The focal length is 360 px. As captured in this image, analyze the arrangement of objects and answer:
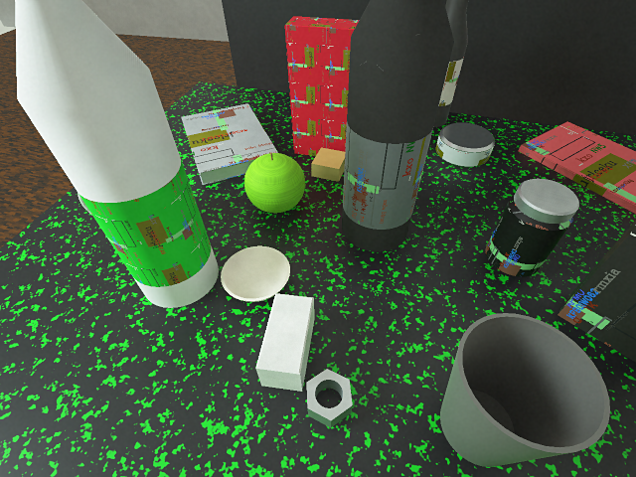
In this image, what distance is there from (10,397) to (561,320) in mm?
552

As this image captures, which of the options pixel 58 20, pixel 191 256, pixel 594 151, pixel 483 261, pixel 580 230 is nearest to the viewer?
pixel 58 20

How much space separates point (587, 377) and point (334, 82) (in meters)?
0.43

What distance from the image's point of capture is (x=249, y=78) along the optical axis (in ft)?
3.14

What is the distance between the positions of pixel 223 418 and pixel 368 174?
0.27 metres

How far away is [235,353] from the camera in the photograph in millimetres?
361

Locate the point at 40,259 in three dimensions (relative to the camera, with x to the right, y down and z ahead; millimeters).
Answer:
(-349, 27, 449)

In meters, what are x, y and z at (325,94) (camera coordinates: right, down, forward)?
(0.011, -0.206, 0.514)

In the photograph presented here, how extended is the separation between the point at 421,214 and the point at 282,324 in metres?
0.27

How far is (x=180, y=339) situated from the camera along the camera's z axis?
0.37 metres

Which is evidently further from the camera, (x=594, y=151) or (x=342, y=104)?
(x=594, y=151)

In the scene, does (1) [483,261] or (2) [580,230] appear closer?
(1) [483,261]

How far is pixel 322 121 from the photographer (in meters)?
0.55

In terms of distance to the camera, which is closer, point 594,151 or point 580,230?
point 580,230

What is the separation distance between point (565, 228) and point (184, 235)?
0.38 m

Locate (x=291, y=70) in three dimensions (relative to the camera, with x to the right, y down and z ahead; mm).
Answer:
(-37, -235, 500)

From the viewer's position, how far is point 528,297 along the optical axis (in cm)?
40.1

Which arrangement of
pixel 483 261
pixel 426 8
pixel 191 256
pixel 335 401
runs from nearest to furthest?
1. pixel 426 8
2. pixel 335 401
3. pixel 191 256
4. pixel 483 261

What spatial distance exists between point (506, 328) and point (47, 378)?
0.42 metres

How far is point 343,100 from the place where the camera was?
51.4cm

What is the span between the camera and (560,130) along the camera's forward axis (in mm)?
617

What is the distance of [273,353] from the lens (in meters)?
0.32

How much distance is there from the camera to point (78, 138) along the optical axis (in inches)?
9.57
